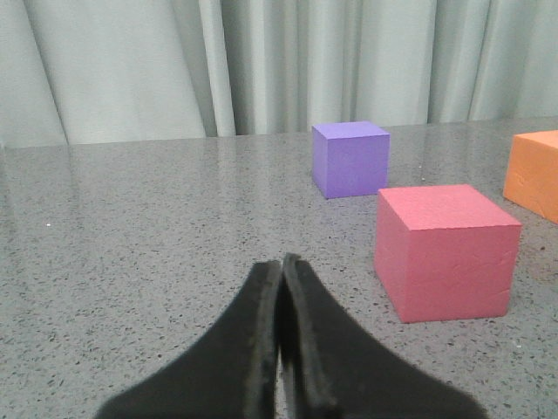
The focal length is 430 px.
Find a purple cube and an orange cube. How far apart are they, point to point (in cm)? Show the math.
Purple cube: at (351, 150), depth ≈ 39.6 cm
Orange cube: at (532, 178), depth ≈ 36.3 cm
Gap in the image plane ≈ 14.8 cm
Depth gap = 39.6 − 36.3 = 3.3 cm
Straight-line distance = √(gap in the image plane² + depth gap²) = √(14.8² + 3.3²) = 15.2 cm
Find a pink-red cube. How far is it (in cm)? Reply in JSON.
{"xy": [448, 243], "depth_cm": 22.5}
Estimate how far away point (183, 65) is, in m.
0.615
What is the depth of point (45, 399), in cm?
20.1
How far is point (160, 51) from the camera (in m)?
0.596
